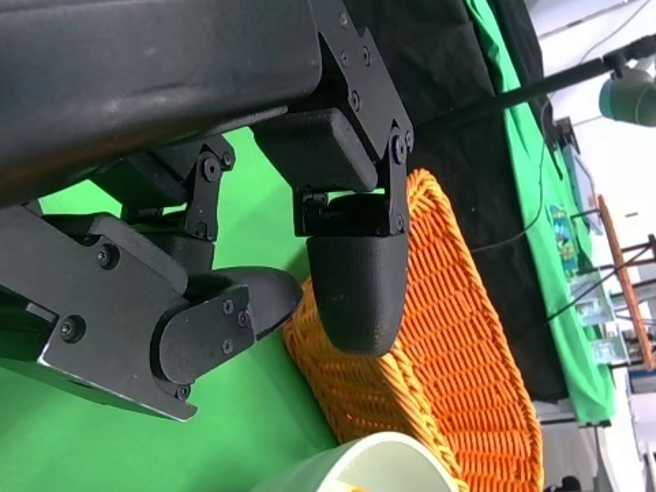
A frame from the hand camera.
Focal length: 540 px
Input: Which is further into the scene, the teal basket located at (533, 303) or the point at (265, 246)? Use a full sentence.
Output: No teal basket in view, so I can't say.
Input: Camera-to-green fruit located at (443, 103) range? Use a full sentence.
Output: I can't spot any green fruit.
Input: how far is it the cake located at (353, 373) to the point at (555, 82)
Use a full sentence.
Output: This image doesn't seem to have a cake in it.
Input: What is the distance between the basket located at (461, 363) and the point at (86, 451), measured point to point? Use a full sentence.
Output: The straight-line distance between the basket located at (461, 363) and the point at (86, 451) is 13.2 inches.
